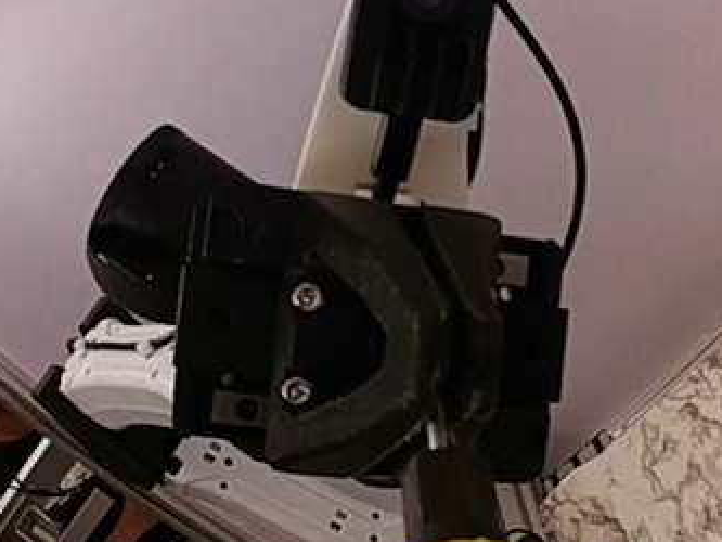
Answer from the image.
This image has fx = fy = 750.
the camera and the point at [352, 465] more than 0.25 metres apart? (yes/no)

no

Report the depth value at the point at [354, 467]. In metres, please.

approximately 0.148 metres

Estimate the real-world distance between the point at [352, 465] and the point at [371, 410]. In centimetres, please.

approximately 2.4 centimetres

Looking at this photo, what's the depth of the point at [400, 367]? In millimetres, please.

approximately 118 millimetres

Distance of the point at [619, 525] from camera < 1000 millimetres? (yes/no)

yes

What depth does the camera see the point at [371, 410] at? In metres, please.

approximately 0.127 metres

